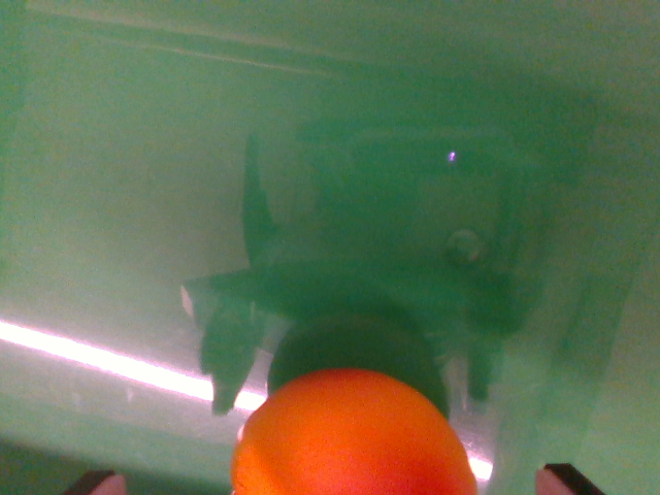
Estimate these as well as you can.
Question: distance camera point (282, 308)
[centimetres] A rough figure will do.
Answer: approx. 17 cm

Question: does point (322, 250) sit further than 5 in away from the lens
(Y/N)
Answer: Y

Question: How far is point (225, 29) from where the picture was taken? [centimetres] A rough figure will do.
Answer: approx. 16 cm

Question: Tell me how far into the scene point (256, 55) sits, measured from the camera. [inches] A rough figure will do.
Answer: approx. 6 in

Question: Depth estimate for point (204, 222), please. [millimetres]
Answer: approx. 168 mm

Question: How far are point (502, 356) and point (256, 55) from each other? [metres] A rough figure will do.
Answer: approx. 0.10 m

